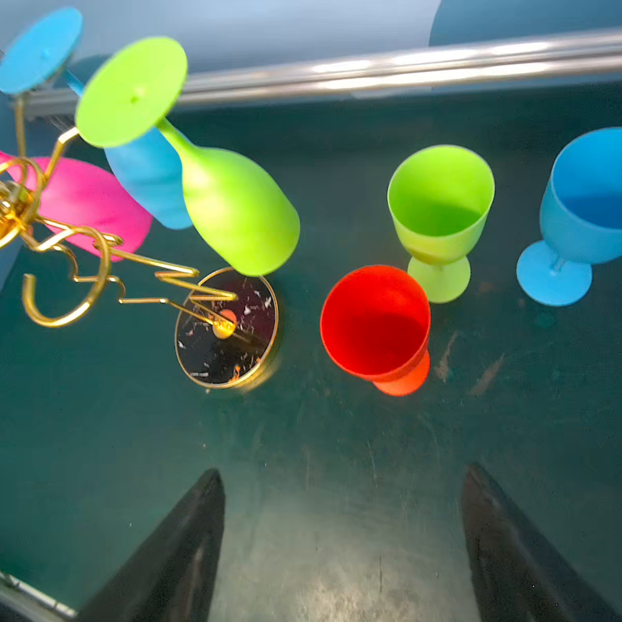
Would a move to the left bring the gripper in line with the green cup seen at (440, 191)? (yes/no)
no
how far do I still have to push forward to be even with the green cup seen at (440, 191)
0.273 m
